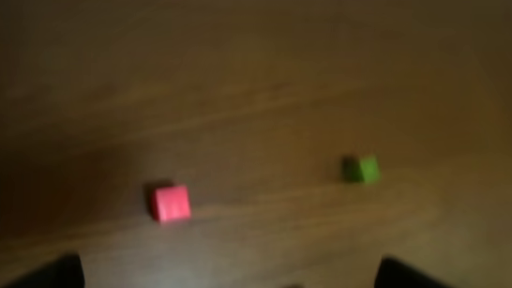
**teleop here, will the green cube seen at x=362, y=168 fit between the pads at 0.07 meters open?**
yes

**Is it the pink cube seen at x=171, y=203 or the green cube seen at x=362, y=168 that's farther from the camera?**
the green cube

